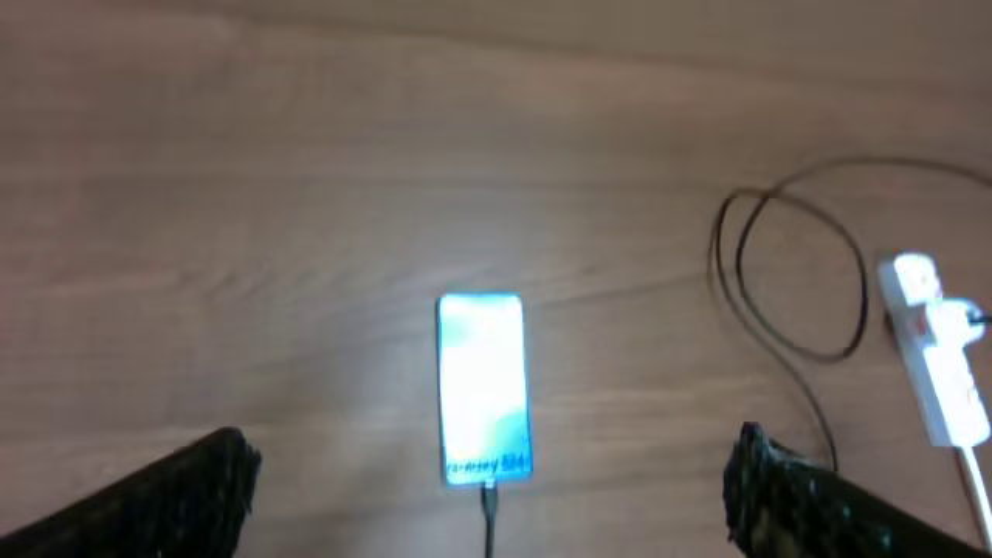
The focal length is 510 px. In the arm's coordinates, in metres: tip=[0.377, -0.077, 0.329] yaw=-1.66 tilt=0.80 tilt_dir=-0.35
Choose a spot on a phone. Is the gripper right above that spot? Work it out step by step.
Phone: pixel (482, 389)
Spot straight below the gripper: (385, 446)
Gap right in the picture ≈ 0.078 m
Gap up in the picture ≈ 0.047 m
Picture right, in the arm's axes = (cos(yaw), sin(yaw)) = (cos(-1.66), sin(-1.66)) = (-0.089, -0.996)
Picture up, in the arm's axes = (-sin(yaw), cos(yaw)) = (0.996, -0.089)
Move = gap right × picture right + gap up × picture up = 0.078 × (-0.089, -0.996) + 0.047 × (0.996, -0.089) = (0.040, -0.082) m
Target = tip + move = (0.377, -0.077) + (0.040, -0.082) = (0.417, -0.159) m
Distance to move = √(0.040² + (-0.082)²) = 0.091 m
Lined up (within 0.02 m)? 0.091 ≥ 0.02, so no
